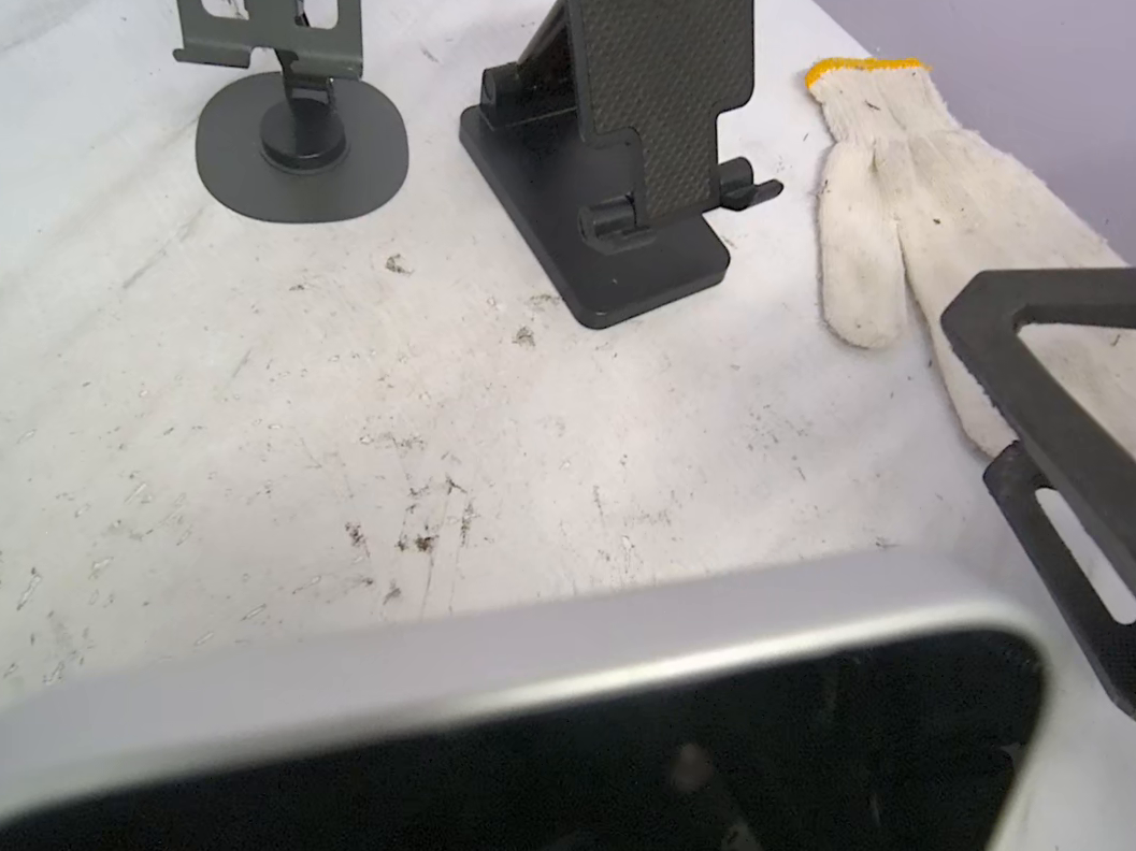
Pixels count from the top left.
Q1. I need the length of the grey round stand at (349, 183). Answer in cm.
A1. I'd guess 8.3 cm.

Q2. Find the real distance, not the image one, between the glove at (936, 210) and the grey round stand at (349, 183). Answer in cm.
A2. It's about 25.1 cm.

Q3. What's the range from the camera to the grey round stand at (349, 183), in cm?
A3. The camera is 29.0 cm from the grey round stand at (349, 183).

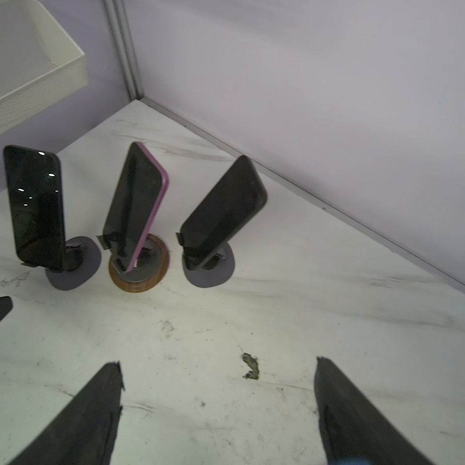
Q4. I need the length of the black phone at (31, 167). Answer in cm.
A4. I'd guess 14.5 cm.

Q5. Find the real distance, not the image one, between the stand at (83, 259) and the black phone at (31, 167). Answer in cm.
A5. It's about 16.2 cm.

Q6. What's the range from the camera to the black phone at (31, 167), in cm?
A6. The camera is 30.7 cm from the black phone at (31, 167).

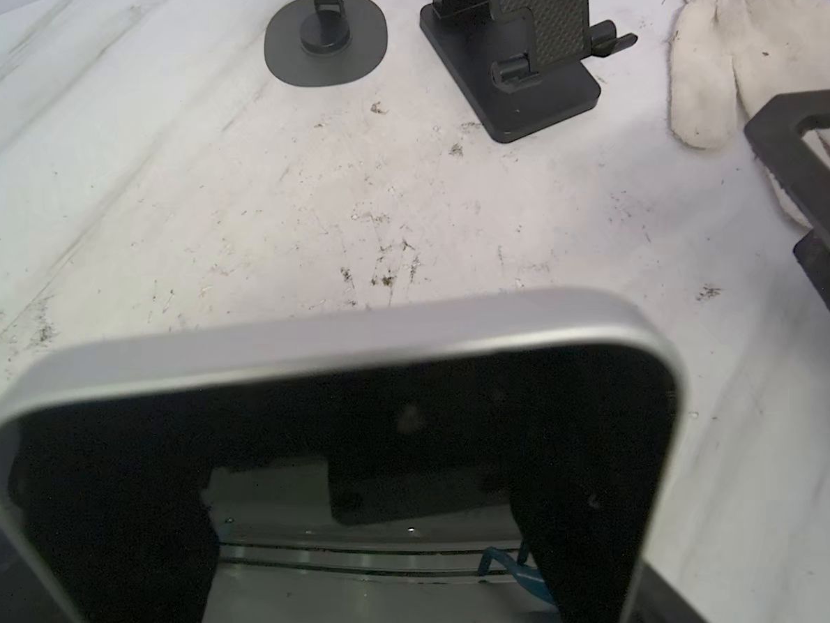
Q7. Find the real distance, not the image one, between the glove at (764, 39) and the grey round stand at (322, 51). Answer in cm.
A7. It's about 27.1 cm.

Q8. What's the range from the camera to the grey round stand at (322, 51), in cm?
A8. The camera is 30.7 cm from the grey round stand at (322, 51).

